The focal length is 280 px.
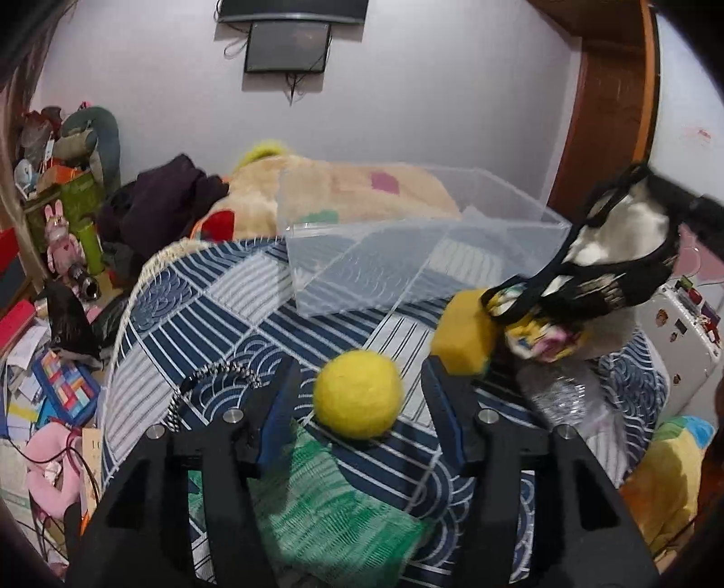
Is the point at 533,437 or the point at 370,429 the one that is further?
the point at 370,429

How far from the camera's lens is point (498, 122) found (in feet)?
4.77

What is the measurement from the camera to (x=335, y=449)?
0.13 m

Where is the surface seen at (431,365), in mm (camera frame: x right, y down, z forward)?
(27, 29, 106)

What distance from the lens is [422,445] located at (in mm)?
137

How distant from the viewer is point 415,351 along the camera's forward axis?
0.611ft

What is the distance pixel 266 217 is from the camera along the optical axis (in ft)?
1.84

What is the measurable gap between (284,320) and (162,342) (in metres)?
0.10

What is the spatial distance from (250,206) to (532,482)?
0.64 m

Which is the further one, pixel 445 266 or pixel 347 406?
pixel 445 266

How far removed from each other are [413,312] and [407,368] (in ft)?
0.17

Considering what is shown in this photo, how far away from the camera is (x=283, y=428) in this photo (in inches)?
3.21

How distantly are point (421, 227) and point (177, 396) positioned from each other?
7.30 inches

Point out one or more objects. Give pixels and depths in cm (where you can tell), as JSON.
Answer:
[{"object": "clear bin", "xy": [407, 253]}, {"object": "quilt", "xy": [217, 311], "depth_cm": 20.1}, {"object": "yellow felt ball", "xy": [359, 394], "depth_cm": 11.6}]

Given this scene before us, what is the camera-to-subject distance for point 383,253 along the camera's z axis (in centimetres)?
17.9

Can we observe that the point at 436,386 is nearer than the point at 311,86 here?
Yes

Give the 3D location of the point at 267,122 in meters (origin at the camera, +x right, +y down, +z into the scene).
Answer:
(-0.489, -0.874, 1.171)

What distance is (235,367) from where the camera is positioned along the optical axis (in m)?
0.16
